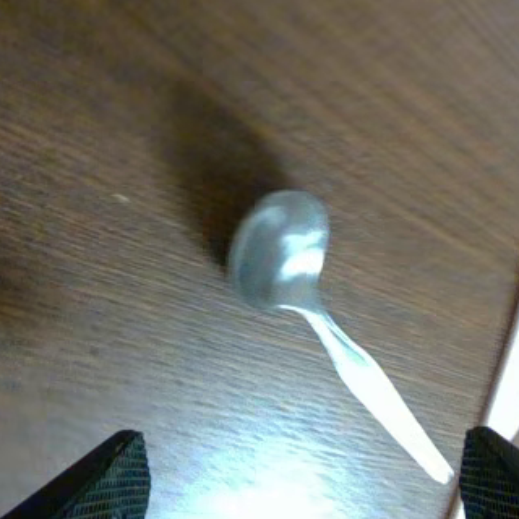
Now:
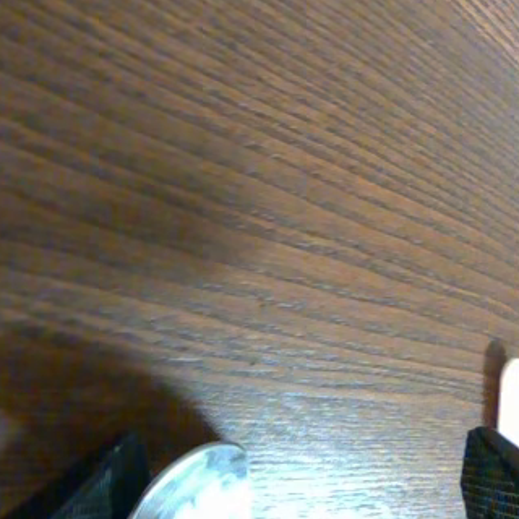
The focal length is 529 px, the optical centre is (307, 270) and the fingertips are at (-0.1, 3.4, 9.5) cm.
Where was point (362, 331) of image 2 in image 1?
[438, 168]
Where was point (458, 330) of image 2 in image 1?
[514, 198]
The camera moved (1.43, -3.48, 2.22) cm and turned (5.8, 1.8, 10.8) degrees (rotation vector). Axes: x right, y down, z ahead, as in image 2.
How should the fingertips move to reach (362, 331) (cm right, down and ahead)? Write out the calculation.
Same point in image 1: (438, 168)
Lens distortion: small
With the camera's turn undone = (438, 168) rotated by (-5.8, -1.8, -10.8) degrees = (403, 202)
Disparity in y = 202 − 331 = -129 px
Pixels from centre = 202 − 270 = -68 px
Depth = (focal length × move down − pixels from centre × move ahead) ÷ disparity = (529 × (-3.48) − (-68) × 2.22) ÷ (-129) = (-1840.92 − (-150.96)) ÷ (-129) = -1689.96 ÷ (-129) = 13.1 cm
Right of the camera = (x − centre x) × depth ÷ focal length = (362 − 307) × 13.1 ÷ 529 = 1.4 cm
Down from the camera = (y − centre y) × depth ÷ focal length = (331 − 270) × 13.1 ÷ 529 = 1.5 cm
From the fingertips = (right, down, depth) − fingertips = (1.4, 1.5, 13.1) − (-0.1, 3.4, 9.5) = (1.5, -1.9, 3.6) cm
Would closing now pinch that exact spot? no
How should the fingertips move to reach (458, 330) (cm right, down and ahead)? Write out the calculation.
Same point in image 1: (514, 198)
Lens distortion: small
With the camera's turn undone = (514, 198) rotated by (-5.8, -1.8, -10.8) degrees = (481, 217)
Disparity in y = 217 − 330 = -113 px
Pixels from centre = 217 − 270 = -53 px
Depth = (focal length × move down − pixels from centre × move ahead) ÷ disparity = (529 × (-3.48) − (-53) × 2.22) ÷ (-113) = (-1840.92 − (-117.66)) ÷ (-113) = -1723.26 ÷ (-113) = 15.3 cm
Right of the camera = (x − centre x) × depth ÷ focal length = (458 − 307) × 15.3 ÷ 529 = 4.4 cm
Down from the camera = (y − centre y) × depth ÷ focal length = (330 − 270) × 15.3 ÷ 529 = 1.7 cm
From the fingertips = (right, down, depth) − fingertips = (4.4, 1.7, 15.3) − (-0.1, 3.4, 9.5) = (4.5, -1.7, 5.8) cm
Would closing now pinch that exact spot? no
